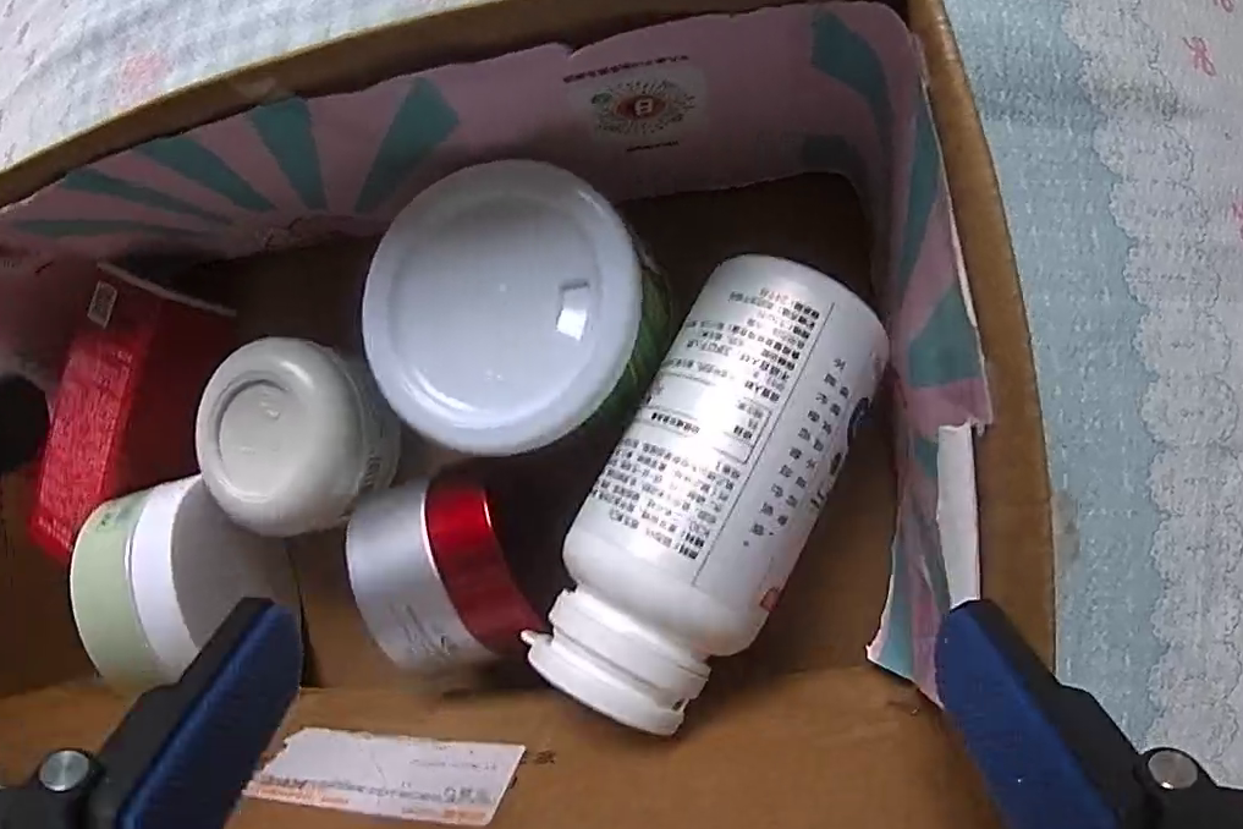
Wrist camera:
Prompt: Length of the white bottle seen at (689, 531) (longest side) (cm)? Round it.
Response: 11

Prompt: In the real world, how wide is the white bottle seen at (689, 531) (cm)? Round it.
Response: 5

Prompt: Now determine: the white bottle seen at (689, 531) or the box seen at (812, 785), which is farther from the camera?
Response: white bottle

